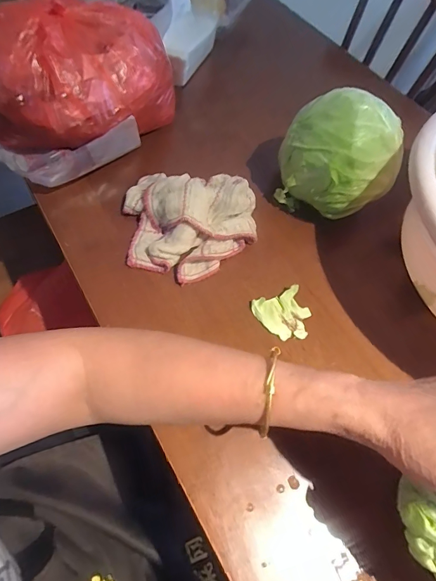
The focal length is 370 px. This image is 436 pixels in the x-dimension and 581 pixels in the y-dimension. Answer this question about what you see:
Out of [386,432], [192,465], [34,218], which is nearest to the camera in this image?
[386,432]

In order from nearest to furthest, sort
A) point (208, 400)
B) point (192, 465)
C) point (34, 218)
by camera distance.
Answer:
point (208, 400), point (192, 465), point (34, 218)

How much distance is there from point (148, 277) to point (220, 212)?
110mm

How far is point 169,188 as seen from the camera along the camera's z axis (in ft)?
1.298

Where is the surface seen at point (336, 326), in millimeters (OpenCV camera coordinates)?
(123, 36, 396)

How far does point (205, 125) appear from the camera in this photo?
532 millimetres

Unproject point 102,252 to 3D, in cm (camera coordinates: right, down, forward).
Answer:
(-13.0, -4.3, 40.2)

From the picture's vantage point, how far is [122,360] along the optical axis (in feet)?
0.908

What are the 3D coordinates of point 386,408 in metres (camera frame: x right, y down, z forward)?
(0.106, 0.073, 0.247)

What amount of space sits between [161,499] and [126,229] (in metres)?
0.361

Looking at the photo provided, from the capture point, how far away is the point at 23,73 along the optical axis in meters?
0.353

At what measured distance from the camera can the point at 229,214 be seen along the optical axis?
412 millimetres

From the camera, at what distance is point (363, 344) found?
38.9 centimetres

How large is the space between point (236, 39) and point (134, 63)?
32.7cm

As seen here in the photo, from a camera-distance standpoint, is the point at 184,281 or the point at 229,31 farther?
the point at 229,31

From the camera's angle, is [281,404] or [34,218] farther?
[34,218]

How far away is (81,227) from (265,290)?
22.6 centimetres

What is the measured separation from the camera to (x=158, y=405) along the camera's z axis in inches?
10.99

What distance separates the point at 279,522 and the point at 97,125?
16.55 inches

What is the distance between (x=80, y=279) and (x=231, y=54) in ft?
1.641

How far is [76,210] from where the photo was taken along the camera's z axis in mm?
440

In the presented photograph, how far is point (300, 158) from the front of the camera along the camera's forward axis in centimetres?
39.8

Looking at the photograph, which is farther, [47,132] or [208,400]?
[47,132]
